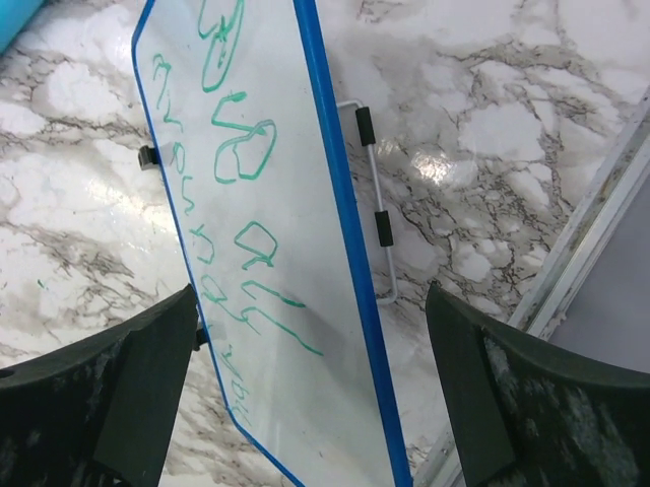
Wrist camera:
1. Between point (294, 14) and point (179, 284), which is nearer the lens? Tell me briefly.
That would be point (294, 14).
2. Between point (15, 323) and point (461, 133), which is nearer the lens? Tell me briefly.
That would be point (461, 133).
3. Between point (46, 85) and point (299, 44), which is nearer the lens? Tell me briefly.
That would be point (299, 44).
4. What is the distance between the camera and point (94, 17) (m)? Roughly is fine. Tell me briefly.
Approximately 0.31 meters.
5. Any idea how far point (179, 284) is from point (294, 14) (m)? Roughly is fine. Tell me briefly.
~0.27 meters
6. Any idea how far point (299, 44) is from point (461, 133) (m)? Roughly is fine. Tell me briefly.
It comes to 0.19 meters.
